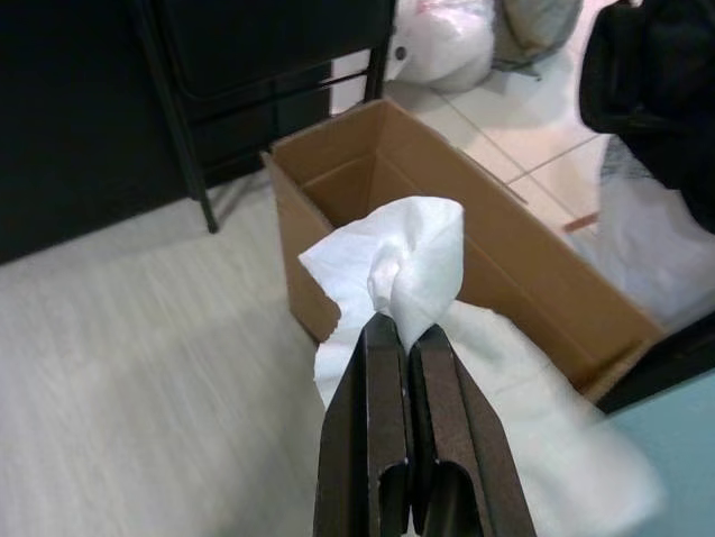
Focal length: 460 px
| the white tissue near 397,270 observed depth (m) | 0.099 |
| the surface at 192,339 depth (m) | 0.822 |
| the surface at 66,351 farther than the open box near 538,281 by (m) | 0.279 |
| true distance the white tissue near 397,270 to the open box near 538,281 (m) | 0.460 |
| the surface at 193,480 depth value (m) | 0.714 |
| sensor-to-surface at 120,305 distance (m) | 0.841 |
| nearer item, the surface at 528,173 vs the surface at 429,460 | surface at 429,460 |
